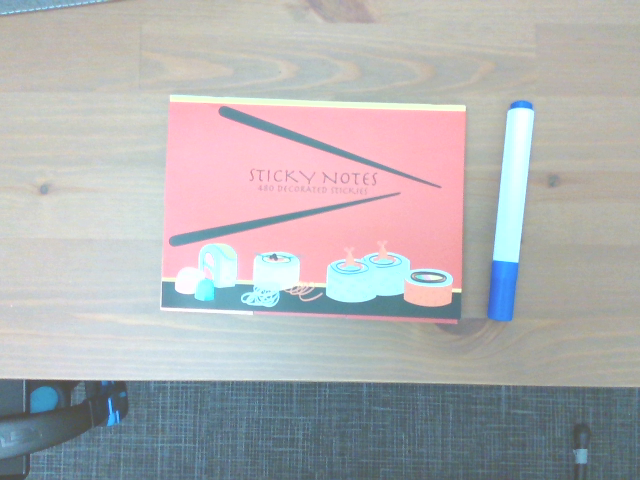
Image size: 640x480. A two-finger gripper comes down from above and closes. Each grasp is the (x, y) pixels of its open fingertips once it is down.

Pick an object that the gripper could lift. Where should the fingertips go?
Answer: [[475, 208], [537, 214]]

